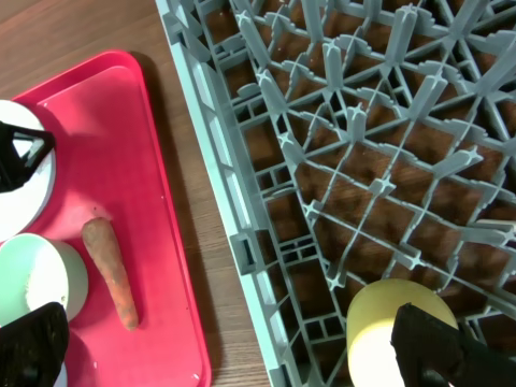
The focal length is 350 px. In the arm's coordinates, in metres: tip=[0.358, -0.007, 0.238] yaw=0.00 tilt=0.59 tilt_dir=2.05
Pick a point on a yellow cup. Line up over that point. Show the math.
Yellow cup: pixel (372, 335)
Where the gripper would land: (308, 253)
Error right in the image ~ 0.045 m
Error up in the image ~ -0.036 m
Image right, in the arm's axes = (cos(yaw), sin(yaw)) = (cos(0.00), sin(0.00)) = (1.000, 0.000)
Image up, in the arm's axes = (-sin(yaw), cos(yaw)) = (0.000, 1.000)
Move = error right * image right + error up * image up = 0.045 * (1.000, 0.000) + (-0.036) * (0.000, 1.000) = (0.045, -0.036) m
Goal = tip + move = (0.358, -0.007) + (0.045, -0.036) = (0.403, -0.043) m
Distance to move = sqrt(0.045**2 + (-0.036)**2) = 0.058 m
Lined up to begin with (within 0.02 m)? 0.058 >= 0.02, so no
